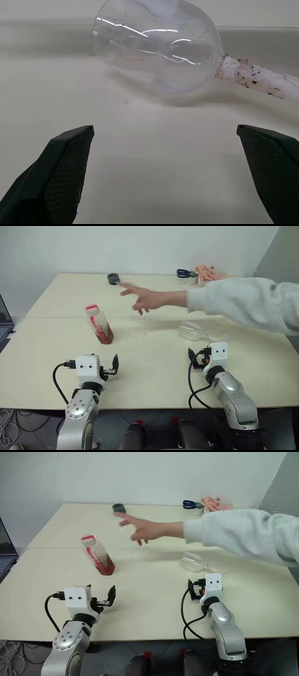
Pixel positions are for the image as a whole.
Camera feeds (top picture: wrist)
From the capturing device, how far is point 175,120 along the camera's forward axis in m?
0.161

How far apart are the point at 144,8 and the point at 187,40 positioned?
0.047 metres

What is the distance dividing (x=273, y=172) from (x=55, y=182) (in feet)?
0.243

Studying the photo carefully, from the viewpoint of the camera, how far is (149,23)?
161mm

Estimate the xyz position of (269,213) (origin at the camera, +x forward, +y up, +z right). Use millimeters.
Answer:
(79, -37, 44)

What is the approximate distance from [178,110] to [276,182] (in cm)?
9.8

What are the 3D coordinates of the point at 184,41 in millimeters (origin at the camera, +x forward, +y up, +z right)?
(151, 49, 25)

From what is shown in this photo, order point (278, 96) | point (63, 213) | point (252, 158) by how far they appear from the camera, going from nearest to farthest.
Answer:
point (63, 213), point (252, 158), point (278, 96)

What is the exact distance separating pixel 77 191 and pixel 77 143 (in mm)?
18

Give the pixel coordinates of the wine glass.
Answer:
(157, 41)

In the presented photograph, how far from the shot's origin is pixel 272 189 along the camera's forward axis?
0.078 m

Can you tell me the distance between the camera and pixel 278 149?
2.88 inches

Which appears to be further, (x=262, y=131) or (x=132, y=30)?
(x=132, y=30)

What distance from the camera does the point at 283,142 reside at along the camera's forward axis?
0.241 ft

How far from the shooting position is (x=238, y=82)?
0.505 feet

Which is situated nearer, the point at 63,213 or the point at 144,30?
the point at 63,213

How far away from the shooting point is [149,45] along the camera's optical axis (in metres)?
0.160

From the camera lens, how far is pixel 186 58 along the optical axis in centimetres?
15.3
